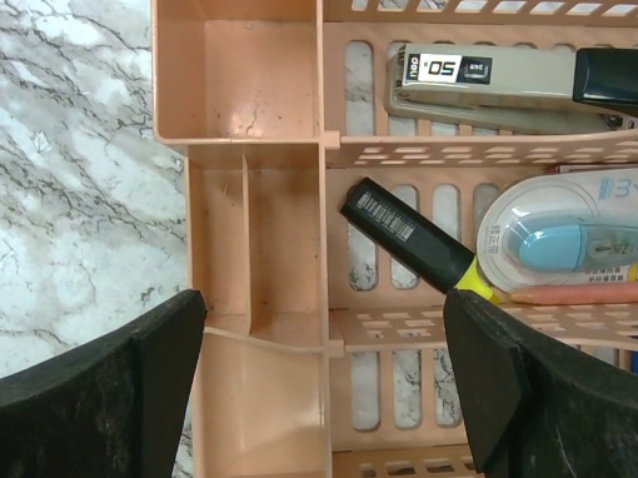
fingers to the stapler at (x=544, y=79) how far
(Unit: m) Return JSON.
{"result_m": 0.160}
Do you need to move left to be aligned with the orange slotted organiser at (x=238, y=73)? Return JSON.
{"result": true}
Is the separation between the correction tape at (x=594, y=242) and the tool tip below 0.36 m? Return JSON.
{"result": true}
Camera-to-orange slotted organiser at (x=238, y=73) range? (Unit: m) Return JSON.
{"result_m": 0.269}
